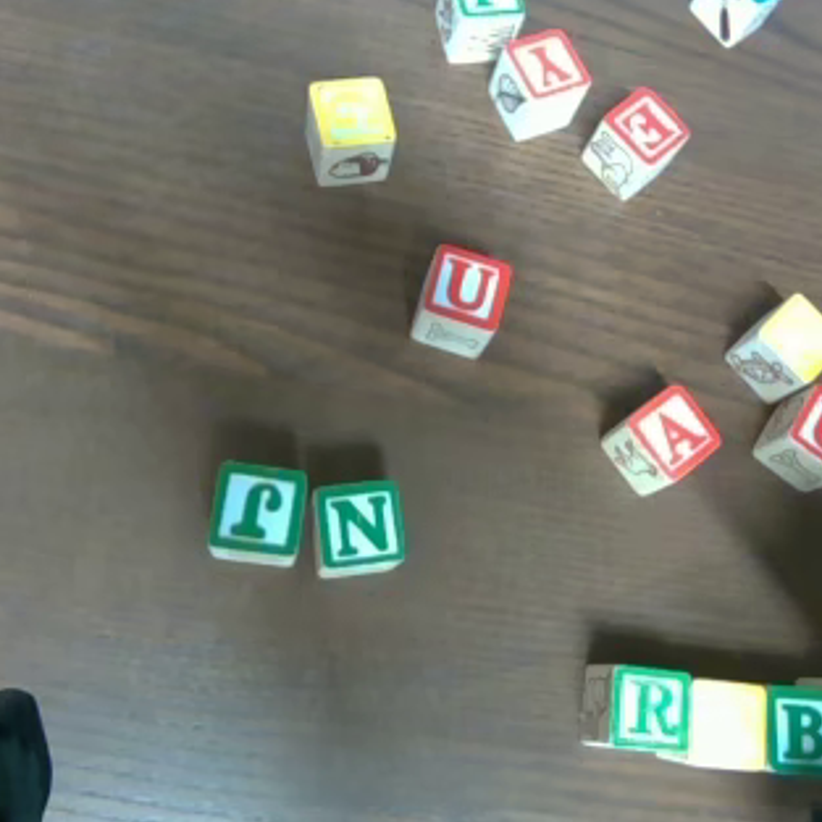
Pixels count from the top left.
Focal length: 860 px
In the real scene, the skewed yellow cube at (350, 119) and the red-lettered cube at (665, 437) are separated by 7.0 in, point to point.
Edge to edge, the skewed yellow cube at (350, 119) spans 1.4 in.
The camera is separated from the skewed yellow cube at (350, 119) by 13.3 in.
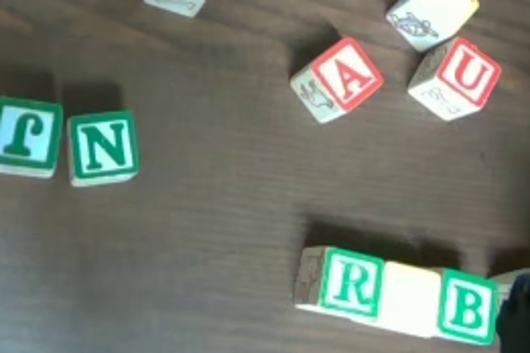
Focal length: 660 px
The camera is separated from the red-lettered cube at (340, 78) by 13.0 in.
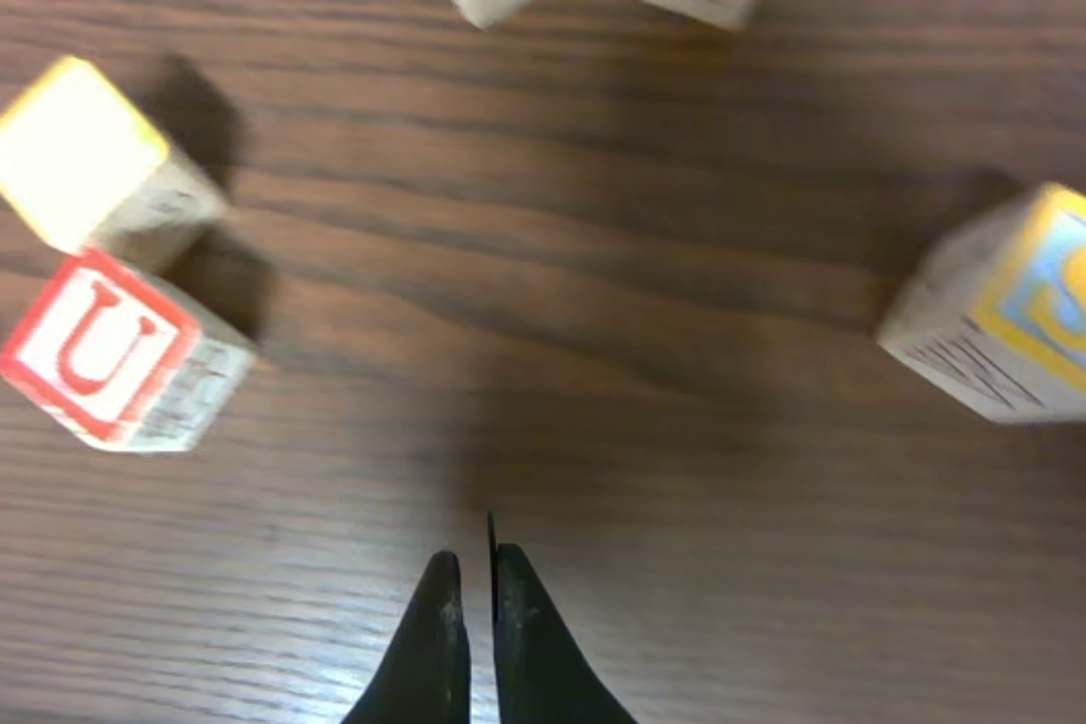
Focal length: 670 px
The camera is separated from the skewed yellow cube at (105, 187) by 5.1 in.
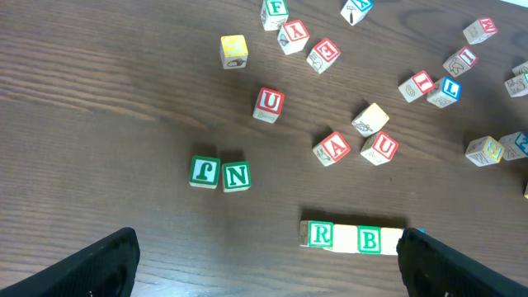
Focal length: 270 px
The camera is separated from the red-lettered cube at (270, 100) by 13.0 in.
